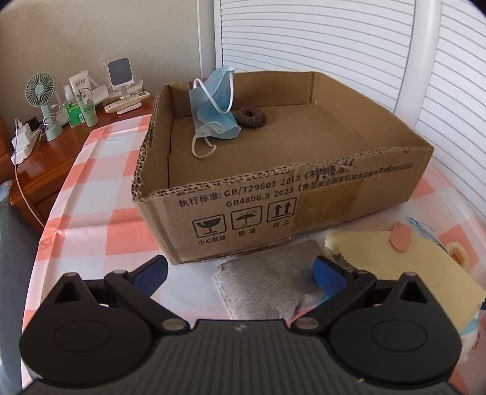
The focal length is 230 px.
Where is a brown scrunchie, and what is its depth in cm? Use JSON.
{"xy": [247, 117], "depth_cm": 27.9}
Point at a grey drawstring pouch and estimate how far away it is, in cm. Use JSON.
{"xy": [272, 284], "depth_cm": 13.8}
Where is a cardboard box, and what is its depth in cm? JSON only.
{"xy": [193, 204], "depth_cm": 12.4}
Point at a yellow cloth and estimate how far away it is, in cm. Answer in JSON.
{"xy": [370, 251], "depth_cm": 14.3}
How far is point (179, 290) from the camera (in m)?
0.16
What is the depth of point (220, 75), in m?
0.23
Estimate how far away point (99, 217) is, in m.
0.20
